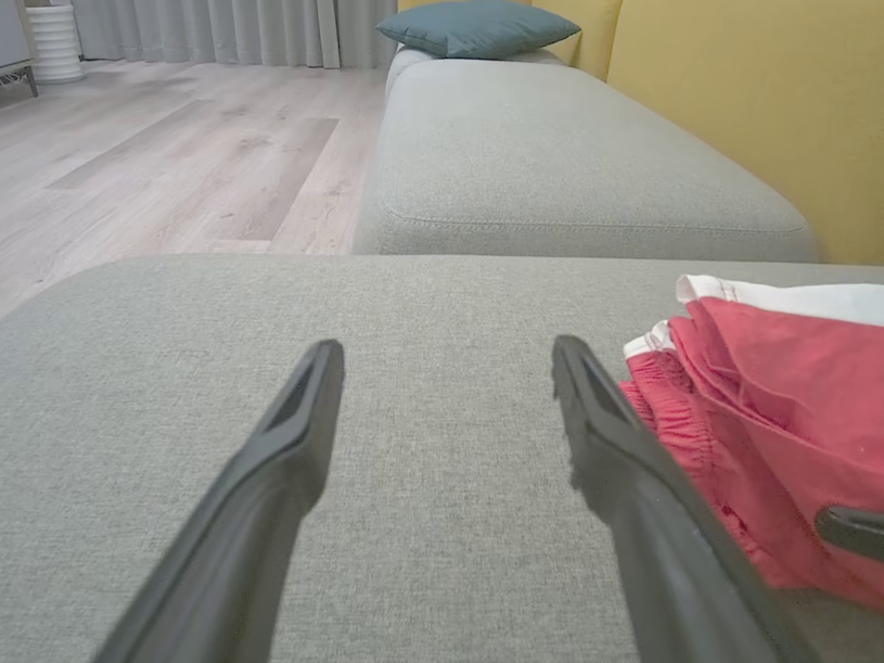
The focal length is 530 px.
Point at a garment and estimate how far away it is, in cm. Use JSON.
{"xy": [814, 411], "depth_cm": 18.4}
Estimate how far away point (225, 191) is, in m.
1.515
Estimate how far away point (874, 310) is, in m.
0.218
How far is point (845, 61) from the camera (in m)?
0.639
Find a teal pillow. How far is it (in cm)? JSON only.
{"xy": [485, 28], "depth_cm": 152.6}
